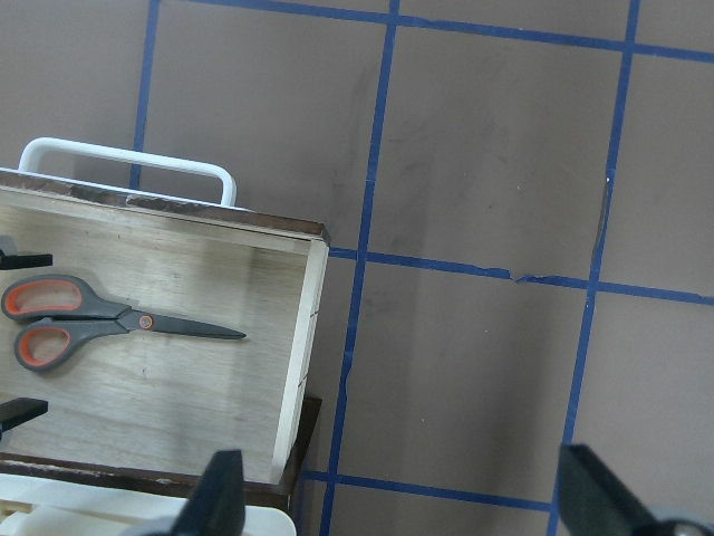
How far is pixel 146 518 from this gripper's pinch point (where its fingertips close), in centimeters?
23.3

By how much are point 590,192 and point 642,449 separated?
10.79 inches

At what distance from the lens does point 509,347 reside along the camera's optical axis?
53.6 cm

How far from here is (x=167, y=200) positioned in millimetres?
365

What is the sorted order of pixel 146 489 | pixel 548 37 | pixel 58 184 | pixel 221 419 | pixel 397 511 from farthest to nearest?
pixel 397 511
pixel 548 37
pixel 221 419
pixel 58 184
pixel 146 489

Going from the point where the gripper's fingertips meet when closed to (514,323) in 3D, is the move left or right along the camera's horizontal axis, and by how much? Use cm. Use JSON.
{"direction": "right", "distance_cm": 14.6}

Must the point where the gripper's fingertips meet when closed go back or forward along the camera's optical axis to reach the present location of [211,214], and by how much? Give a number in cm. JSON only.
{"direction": "forward", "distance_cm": 20.3}

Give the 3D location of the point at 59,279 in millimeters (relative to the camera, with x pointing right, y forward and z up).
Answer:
(-249, 422, -12)

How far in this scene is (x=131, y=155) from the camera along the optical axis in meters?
0.40

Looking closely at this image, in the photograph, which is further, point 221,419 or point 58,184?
point 221,419

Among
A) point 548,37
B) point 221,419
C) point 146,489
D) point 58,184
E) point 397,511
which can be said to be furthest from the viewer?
point 397,511

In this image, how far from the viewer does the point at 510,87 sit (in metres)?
0.52

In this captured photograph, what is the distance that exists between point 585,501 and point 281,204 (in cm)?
44.7

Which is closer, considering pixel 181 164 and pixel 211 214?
pixel 211 214

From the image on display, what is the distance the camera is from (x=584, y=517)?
129mm

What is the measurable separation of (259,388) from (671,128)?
0.47m

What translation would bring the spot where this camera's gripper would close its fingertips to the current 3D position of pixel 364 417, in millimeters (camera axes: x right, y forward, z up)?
(-10, 386, -101)

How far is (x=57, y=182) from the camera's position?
0.37 meters

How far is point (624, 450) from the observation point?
53.9cm

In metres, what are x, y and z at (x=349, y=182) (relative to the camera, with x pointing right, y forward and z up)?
(-0.014, 0.531, 0.085)

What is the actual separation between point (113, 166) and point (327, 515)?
0.43 metres

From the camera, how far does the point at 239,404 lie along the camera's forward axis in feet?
1.39

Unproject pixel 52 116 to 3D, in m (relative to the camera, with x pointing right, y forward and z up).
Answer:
(-0.324, 0.536, 0.155)

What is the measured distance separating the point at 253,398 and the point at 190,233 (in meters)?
0.14

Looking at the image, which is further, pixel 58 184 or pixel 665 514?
pixel 665 514

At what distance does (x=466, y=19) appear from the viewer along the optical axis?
0.52 metres

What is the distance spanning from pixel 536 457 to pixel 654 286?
0.706ft
